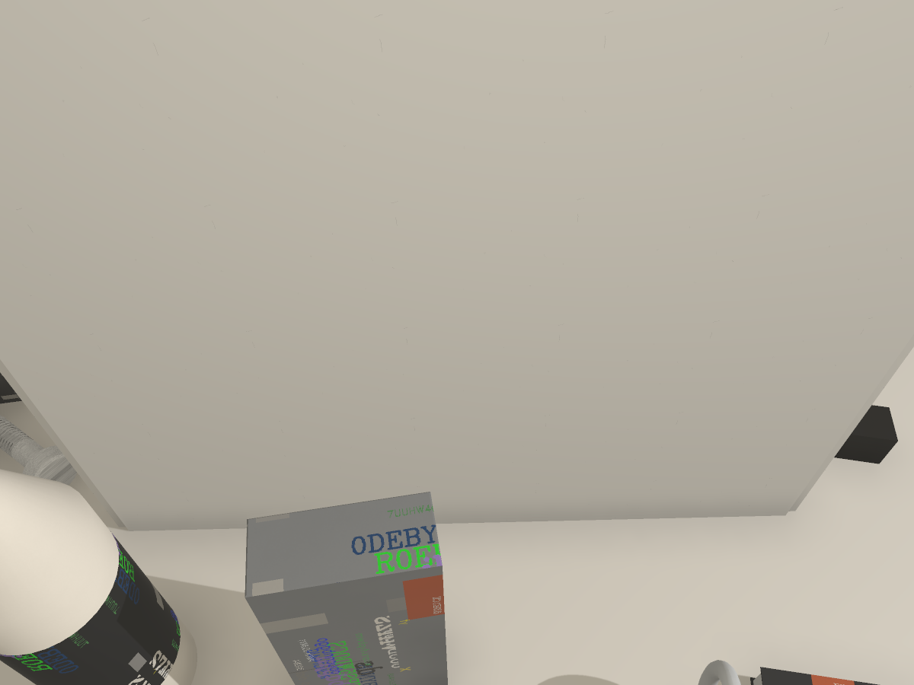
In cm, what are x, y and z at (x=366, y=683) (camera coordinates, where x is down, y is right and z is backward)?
(21.1, -5.6, -44.6)

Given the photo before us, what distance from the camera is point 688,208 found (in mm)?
331

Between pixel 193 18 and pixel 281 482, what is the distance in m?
0.326

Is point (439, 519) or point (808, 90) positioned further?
point (439, 519)

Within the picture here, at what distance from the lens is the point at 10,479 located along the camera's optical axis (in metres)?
0.323

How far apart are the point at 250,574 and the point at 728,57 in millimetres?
300

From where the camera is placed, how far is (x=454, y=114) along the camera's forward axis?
29.2 cm

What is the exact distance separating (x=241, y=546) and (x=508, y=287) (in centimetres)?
31.7

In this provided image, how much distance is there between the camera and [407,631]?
391mm

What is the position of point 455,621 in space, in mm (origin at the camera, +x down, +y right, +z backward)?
(196, -1, -507)

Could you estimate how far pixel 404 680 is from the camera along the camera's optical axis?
454mm

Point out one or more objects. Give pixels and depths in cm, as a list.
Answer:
- box (352,592): 34.2 cm

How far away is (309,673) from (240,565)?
14.3 centimetres

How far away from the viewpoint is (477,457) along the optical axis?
486 mm

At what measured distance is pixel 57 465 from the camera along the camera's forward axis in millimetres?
559

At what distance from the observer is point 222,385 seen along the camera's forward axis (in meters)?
0.421

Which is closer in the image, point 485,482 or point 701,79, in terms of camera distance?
point 701,79
